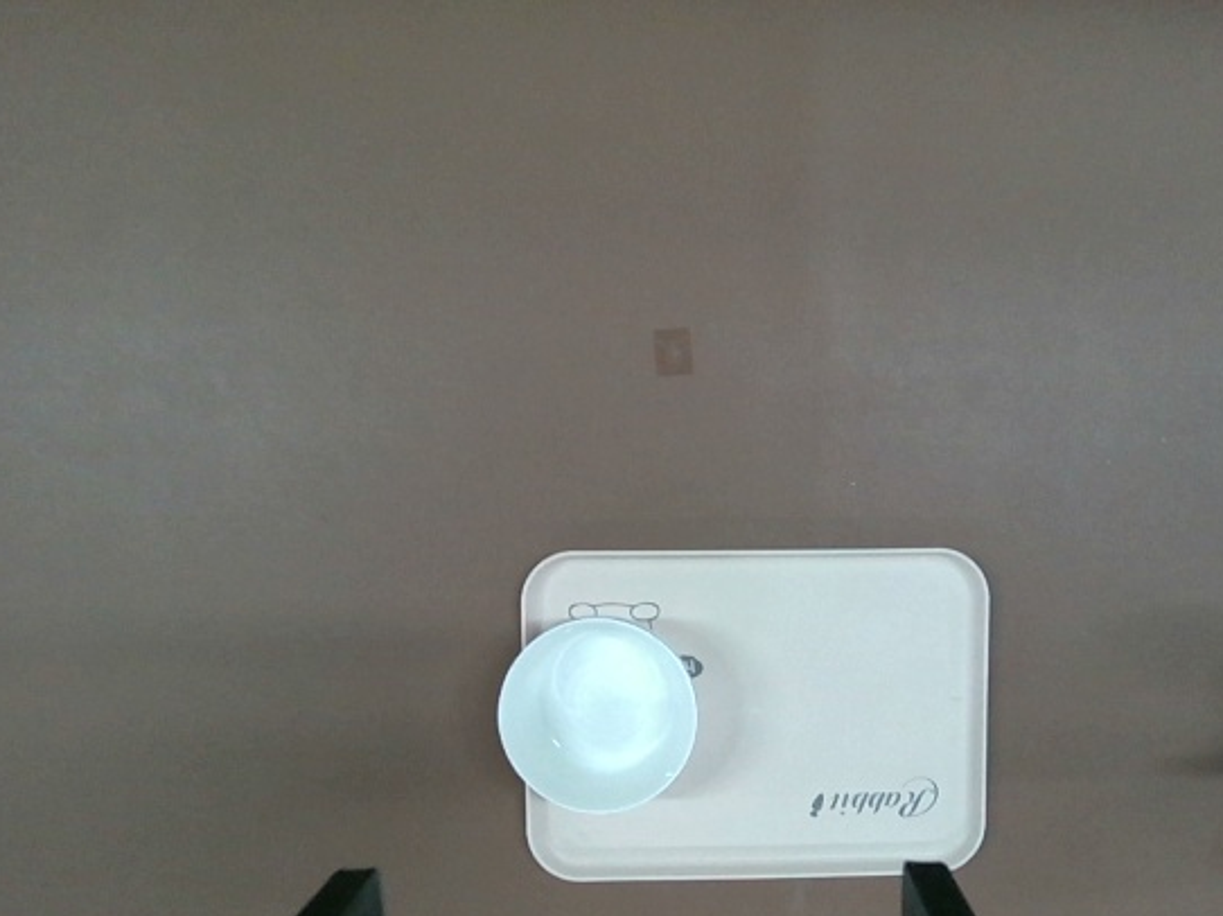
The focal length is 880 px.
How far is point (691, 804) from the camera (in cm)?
58.6
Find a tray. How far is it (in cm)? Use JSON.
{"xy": [838, 765], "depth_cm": 58.7}
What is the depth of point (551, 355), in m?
0.565
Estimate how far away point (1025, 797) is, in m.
0.593
